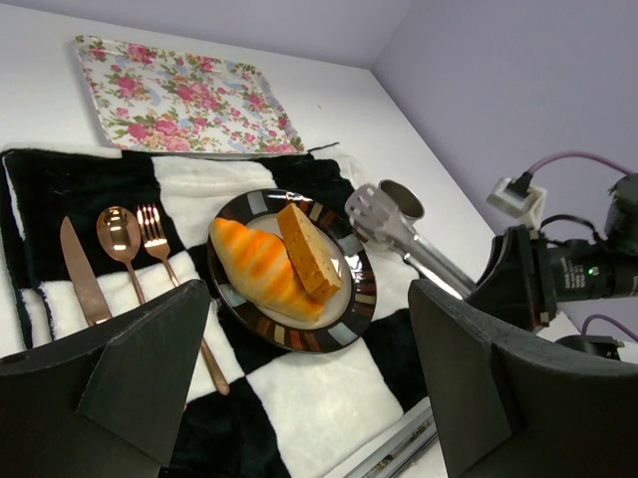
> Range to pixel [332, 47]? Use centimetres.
Estimated at 86.6 cm.
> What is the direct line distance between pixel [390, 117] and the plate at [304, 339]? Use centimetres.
64.0 cm or so.
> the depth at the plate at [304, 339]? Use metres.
Around 0.418 m.
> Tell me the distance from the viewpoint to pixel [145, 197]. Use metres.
About 0.423 m from the camera.
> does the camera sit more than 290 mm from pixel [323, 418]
yes
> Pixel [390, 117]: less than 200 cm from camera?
yes
